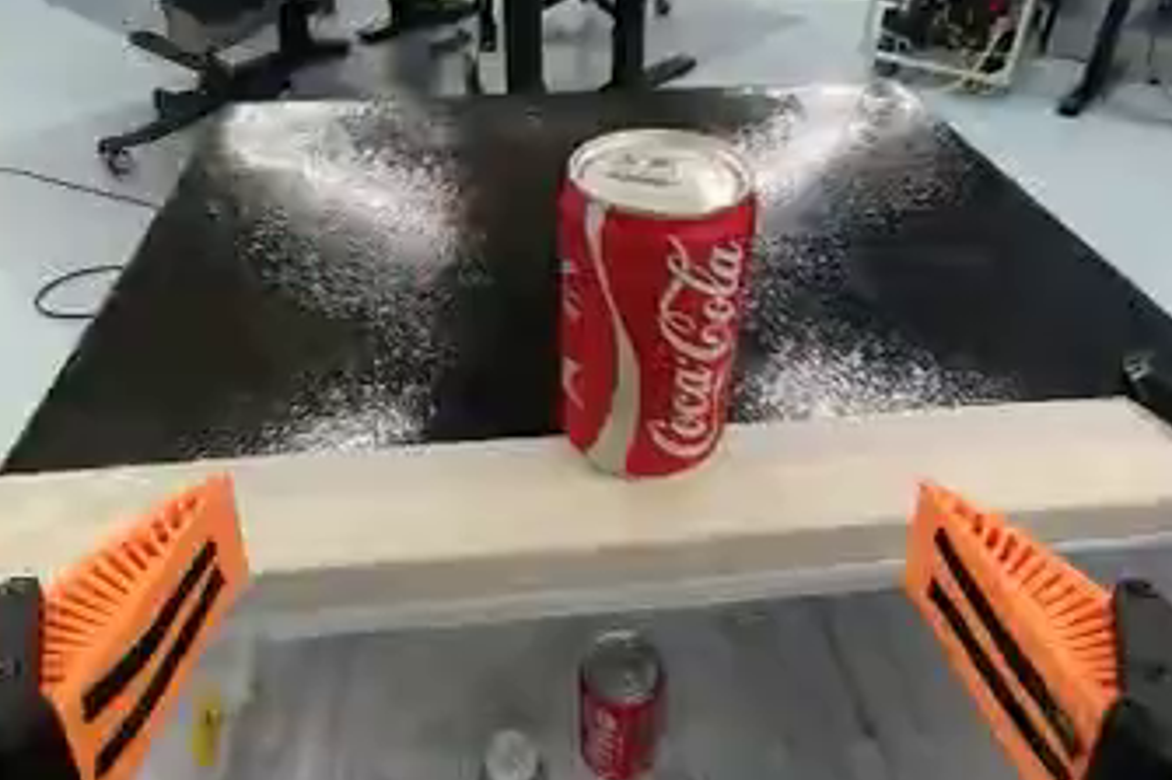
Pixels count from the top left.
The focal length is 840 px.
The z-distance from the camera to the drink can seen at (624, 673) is 55.4 cm.
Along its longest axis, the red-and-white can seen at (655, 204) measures 11.3 cm.
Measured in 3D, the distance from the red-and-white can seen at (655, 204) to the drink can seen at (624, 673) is 41.6 cm.
